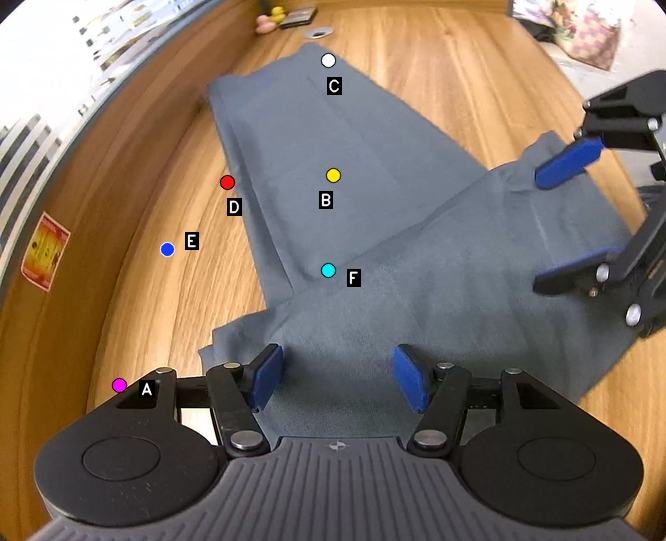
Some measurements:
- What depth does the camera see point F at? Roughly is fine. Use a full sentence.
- In camera coordinates, point F has a depth of 22cm.
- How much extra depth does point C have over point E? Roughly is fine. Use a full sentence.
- Point C sits deeper in the scene than point E, by 10cm.
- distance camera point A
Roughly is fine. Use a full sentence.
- The scene depth at point A is 21cm.
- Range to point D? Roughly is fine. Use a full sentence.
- The range from the camera to point D is 29cm.
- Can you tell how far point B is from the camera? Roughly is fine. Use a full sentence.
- The estimated depth of point B from the camera is 26cm.
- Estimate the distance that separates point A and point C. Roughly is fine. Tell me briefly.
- Straight-line distance, point A to point C: 48cm.
